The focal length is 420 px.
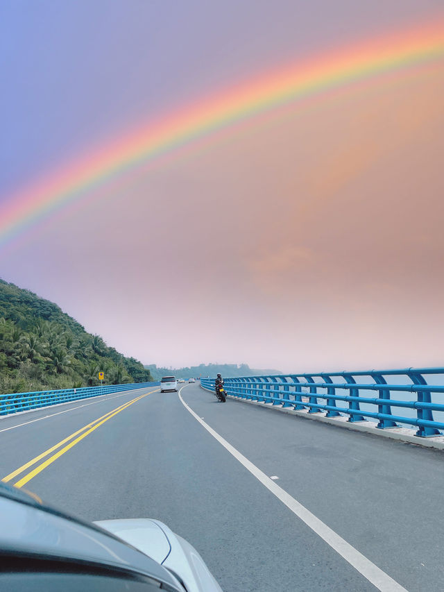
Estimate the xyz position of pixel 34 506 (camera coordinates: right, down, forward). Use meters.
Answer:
(-0.58, 0.64, 1.29)

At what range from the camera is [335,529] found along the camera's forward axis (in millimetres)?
4031

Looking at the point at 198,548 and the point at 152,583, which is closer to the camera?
the point at 152,583

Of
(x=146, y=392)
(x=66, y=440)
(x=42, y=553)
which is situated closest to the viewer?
(x=42, y=553)

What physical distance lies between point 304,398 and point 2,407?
647 inches

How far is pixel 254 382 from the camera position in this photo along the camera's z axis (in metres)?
24.3

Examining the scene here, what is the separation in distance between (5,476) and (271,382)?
572 inches

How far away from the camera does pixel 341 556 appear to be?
3.45 m

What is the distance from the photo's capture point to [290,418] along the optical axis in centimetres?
1427

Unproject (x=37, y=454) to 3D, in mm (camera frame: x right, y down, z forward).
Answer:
(-4057, 3484, 9234)

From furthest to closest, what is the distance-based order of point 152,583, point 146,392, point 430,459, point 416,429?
point 146,392, point 416,429, point 430,459, point 152,583

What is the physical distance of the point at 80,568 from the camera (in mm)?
1143

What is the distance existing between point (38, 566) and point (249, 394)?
24.7m

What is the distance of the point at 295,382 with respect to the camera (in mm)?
16016

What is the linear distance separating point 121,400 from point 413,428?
27.8 metres

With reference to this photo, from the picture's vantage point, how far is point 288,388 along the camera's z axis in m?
18.2

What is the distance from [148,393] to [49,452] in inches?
1586

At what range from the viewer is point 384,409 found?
941cm

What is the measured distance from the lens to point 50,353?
65.9 m

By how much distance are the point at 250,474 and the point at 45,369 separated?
64.0 metres

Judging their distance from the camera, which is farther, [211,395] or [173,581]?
[211,395]

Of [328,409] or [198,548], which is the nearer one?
[198,548]

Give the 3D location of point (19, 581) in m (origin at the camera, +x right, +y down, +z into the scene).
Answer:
(-0.48, 0.67, 0.99)
